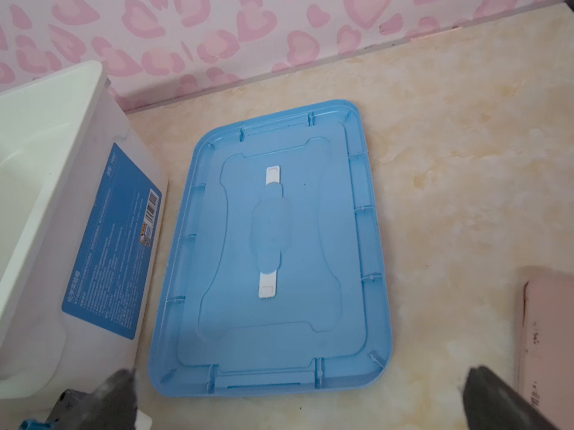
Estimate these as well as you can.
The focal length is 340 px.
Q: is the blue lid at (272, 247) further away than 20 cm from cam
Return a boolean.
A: True
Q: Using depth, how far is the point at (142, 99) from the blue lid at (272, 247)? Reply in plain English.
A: The straight-line distance between the point at (142, 99) and the blue lid at (272, 247) is 44.5 cm.
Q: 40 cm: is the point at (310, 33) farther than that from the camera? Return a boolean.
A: True
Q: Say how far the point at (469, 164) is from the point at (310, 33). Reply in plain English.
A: Going straight from the point at (469, 164) to the point at (310, 33) covers 32.4 cm.
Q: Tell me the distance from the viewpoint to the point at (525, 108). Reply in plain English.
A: The point at (525, 108) has a depth from the camera of 37.7 cm.
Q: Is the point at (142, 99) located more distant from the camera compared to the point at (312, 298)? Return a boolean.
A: True
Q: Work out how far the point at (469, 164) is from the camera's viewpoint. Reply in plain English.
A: The point at (469, 164) sits 36.5 cm from the camera.
